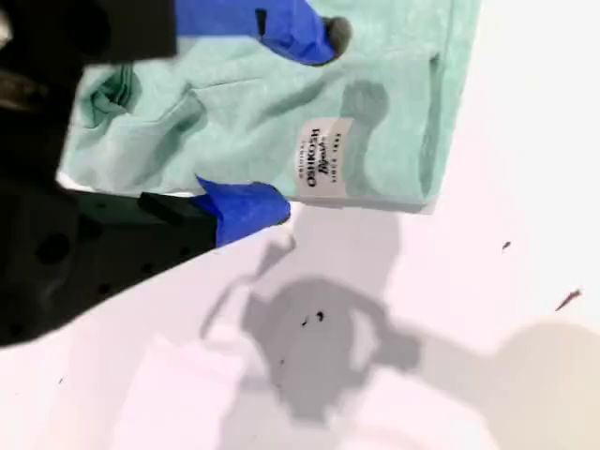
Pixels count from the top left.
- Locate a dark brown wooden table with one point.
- This photo doesn't show any dark brown wooden table.
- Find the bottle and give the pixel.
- This image doesn't seem to have a bottle in it.
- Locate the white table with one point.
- (487, 309)
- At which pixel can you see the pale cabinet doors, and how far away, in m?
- I can't find the pale cabinet doors in this picture.
